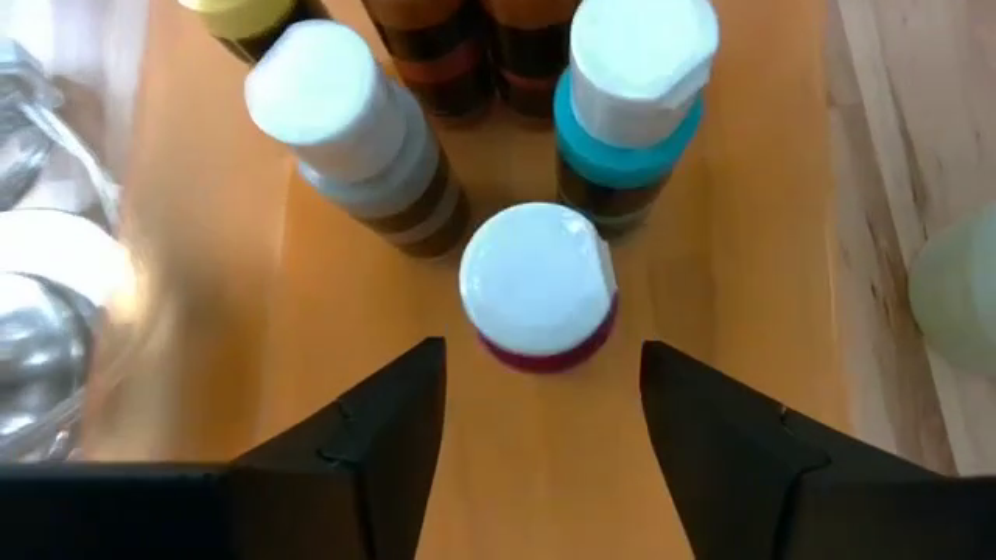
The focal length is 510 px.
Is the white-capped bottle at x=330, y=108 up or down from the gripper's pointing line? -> up
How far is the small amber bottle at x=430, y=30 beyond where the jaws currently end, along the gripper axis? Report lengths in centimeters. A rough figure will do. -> 6
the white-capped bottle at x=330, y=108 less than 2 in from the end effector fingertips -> no
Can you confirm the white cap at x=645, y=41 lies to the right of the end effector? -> yes
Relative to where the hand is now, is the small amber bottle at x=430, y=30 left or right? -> left
